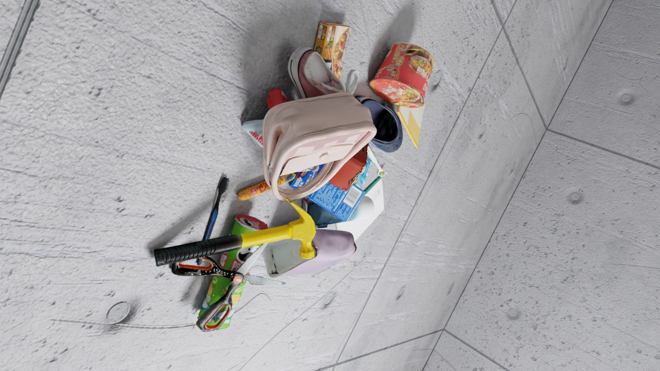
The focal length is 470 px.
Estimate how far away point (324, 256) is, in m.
1.059
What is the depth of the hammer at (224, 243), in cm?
87.7
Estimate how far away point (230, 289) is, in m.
0.910
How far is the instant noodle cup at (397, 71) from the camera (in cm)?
111.8
